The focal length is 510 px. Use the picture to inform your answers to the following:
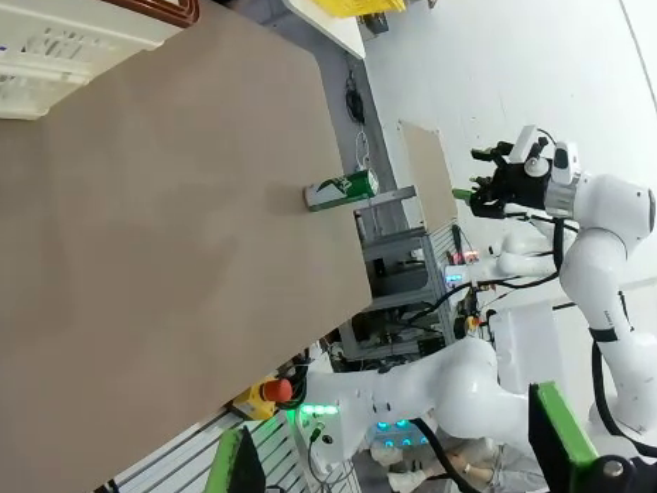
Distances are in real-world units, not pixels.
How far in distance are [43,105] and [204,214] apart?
0.924ft

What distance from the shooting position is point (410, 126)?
9.132 ft

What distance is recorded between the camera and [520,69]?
157.52 inches

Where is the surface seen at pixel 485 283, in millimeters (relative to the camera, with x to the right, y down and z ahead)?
(838, 197, 2643)

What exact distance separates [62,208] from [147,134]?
0.552 ft

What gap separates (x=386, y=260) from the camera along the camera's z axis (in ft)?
10.046

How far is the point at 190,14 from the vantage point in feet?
1.111

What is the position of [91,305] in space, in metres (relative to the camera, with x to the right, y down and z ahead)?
(-0.227, 0.056, 0.451)

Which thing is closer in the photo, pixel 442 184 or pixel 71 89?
pixel 71 89

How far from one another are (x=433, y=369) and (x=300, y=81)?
63.5 centimetres

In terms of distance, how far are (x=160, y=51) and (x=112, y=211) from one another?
0.248 metres

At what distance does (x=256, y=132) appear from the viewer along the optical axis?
0.821 meters

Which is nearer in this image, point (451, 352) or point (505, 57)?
point (451, 352)

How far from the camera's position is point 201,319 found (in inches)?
23.69

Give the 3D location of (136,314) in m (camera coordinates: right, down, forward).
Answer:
(-0.201, 0.070, 0.506)

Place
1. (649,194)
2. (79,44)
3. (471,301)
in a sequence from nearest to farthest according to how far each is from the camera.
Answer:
1. (79,44)
2. (649,194)
3. (471,301)

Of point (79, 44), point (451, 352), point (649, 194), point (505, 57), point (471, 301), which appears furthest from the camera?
point (505, 57)

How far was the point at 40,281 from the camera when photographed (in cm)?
40.3

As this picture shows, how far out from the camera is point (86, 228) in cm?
46.5

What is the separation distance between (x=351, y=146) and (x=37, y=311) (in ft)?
12.434

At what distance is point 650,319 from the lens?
11.938ft

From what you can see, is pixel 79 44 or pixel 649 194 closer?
pixel 79 44

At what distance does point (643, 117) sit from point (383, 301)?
9.030 feet
